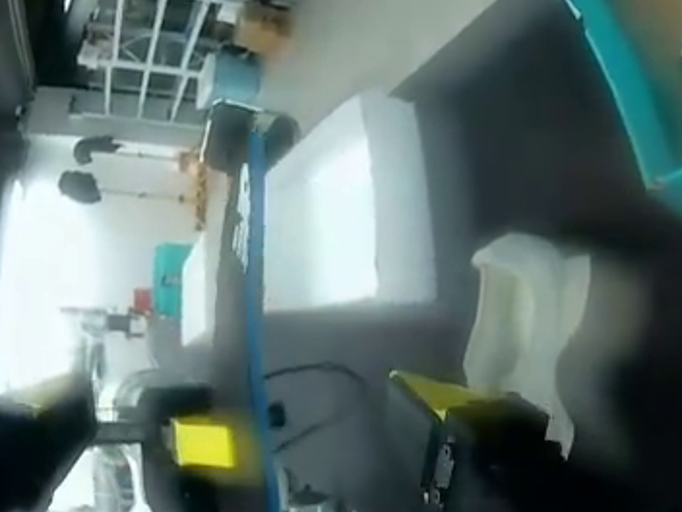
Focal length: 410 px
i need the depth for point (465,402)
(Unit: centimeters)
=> ~9.0 cm
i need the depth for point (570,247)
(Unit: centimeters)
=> ~37.0 cm
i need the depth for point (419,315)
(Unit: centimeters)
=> ~56.4 cm
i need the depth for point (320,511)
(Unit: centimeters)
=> ~182.5 cm
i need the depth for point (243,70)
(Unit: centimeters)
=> ~345.2 cm
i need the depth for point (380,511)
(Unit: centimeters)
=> ~57.0 cm
